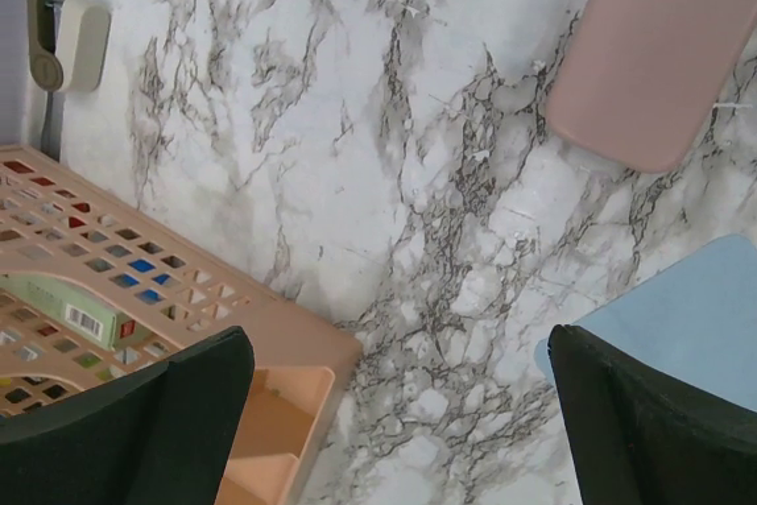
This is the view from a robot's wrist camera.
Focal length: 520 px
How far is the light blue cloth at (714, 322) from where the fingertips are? 0.213 m
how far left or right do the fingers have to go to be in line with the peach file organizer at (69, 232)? 0.230 m to the left
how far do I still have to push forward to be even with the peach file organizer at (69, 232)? 0.160 m
